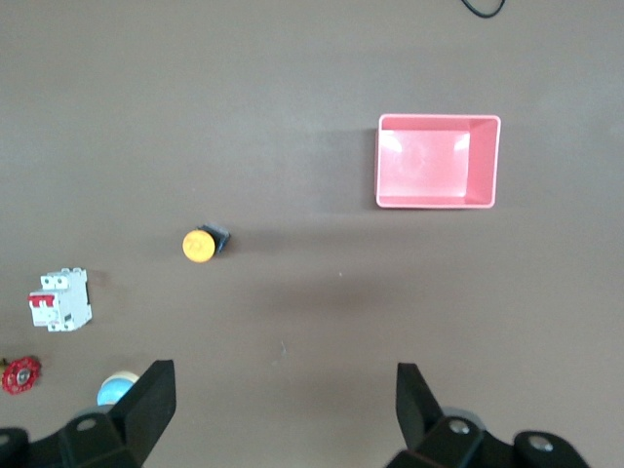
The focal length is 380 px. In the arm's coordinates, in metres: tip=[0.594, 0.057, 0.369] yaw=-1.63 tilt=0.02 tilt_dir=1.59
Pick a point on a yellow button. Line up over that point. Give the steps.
Yellow button: pixel (198, 244)
Where the gripper would land: (308, 246)
Error right in the picture ≈ -0.131 m
Error up in the picture ≈ 0.016 m
Picture right, in the arm's axes = (cos(yaw), sin(yaw)) = (cos(-1.63), sin(-1.63)) = (-0.059, -0.998)
Picture up, in the arm's axes = (-sin(yaw), cos(yaw)) = (0.998, -0.059)
Move = error right · picture right + error up · picture up = -0.131 · (-0.059, -0.998) + 0.016 · (0.998, -0.059) = (0.024, 0.130) m
Goal = tip + move = (0.594, 0.057) + (0.024, 0.130) = (0.618, 0.187) m
Distance to move = √(0.024² + 0.130²) = 0.132 m
Lined up to begin with (within 0.02 m)? 0.132 ≥ 0.02, so no
